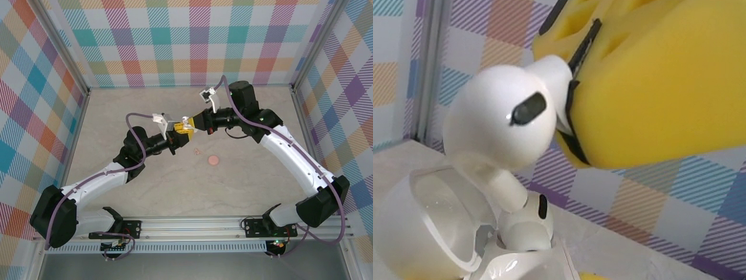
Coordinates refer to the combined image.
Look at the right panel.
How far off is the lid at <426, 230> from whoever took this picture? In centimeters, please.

5.4 cm

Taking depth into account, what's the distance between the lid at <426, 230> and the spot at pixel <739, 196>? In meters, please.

0.703 m

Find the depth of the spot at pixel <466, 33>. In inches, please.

30.7 in

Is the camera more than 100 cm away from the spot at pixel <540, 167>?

nope

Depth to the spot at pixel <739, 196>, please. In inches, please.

26.4 in

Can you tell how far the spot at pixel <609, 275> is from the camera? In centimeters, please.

56.6 cm

